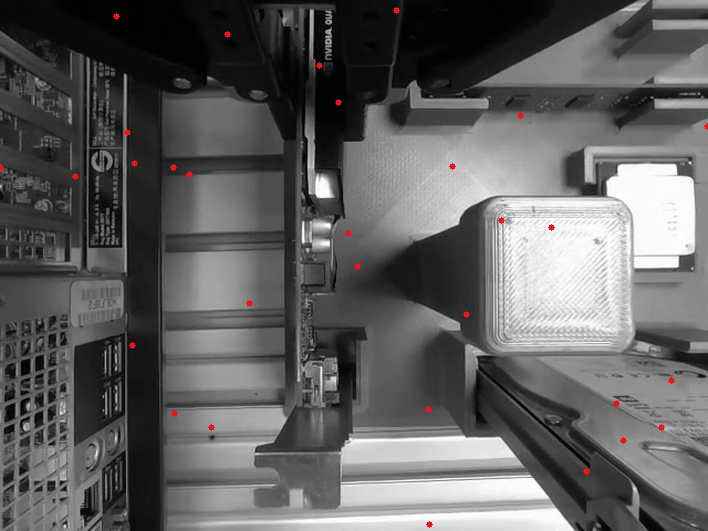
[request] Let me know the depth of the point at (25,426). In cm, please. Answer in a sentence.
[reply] From the lens, the point at (25,426) is about 13.7 centimeters away.
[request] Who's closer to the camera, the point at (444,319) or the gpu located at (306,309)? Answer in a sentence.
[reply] Depth-wise, of the point at (444,319) and the gpu located at (306,309), the nearer is the gpu located at (306,309).
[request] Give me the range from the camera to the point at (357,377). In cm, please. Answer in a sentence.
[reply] The photo places the point at (357,377) at a depth of 19.6 centimeters.
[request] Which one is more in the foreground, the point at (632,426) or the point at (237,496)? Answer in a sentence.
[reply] Comparing how far the point at (632,426) and the point at (237,496) are from the camera, the nearer is the point at (632,426).
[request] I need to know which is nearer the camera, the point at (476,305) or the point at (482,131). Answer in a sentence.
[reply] In this photo, of the point at (476,305) and the point at (482,131), the one closer to the camera is the point at (476,305).
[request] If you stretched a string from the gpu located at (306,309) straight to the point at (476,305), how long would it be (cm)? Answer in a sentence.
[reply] A straight line from the gpu located at (306,309) to the point at (476,305) would be 8.5 centimeters long.
